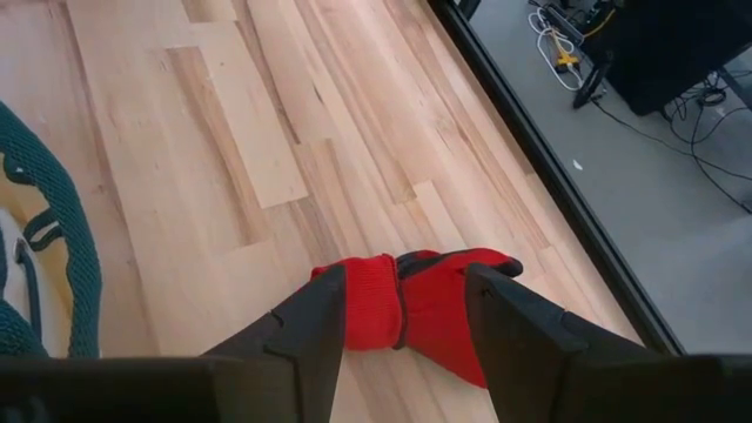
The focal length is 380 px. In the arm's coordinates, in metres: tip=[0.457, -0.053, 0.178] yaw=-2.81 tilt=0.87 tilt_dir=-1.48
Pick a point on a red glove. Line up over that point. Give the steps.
Red glove: pixel (414, 308)
Going straight down, the gripper lands at: (312, 357)
Offset right in the image: about 0.062 m
Offset up in the image: about 0.029 m
Image right, in the arm's axes = (cos(yaw), sin(yaw)) = (cos(-2.81), sin(-2.81)) = (-0.946, -0.326)
Image up, in the arm's axes = (-sin(yaw), cos(yaw)) = (0.326, -0.946)
Move = offset right * image right + offset up * image up = 0.062 * (-0.946, -0.326) + 0.029 * (0.326, -0.946) = (-0.049, -0.048) m
Goal = tip + move = (0.457, -0.053) + (-0.049, -0.048) = (0.408, -0.101) m
Distance to move = sqrt((-0.049)^2 + (-0.048)^2) = 0.069 m
Lined up to begin with (within 0.02 m)? 0.069 >= 0.02, so no
